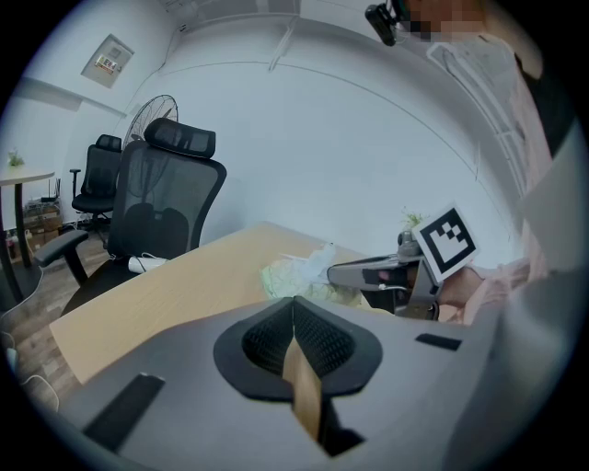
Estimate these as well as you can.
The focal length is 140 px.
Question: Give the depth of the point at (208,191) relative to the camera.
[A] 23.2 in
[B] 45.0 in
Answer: [A]

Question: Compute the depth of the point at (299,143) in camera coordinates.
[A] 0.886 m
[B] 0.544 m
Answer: [A]

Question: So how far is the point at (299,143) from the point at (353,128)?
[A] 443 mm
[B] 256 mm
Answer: [A]

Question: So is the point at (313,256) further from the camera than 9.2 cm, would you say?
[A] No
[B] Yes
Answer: [B]

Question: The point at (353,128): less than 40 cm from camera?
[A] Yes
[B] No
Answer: [B]

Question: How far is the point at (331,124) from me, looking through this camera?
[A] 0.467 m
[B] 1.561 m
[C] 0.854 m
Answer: [C]

